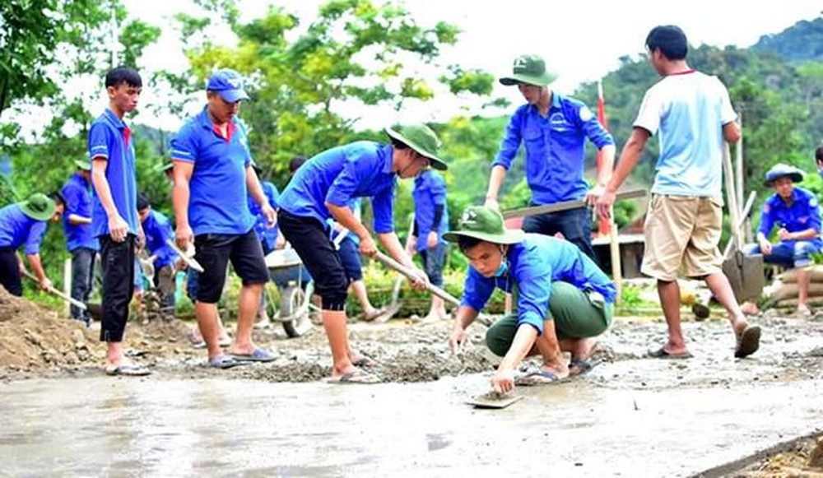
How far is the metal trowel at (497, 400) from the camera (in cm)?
527.7
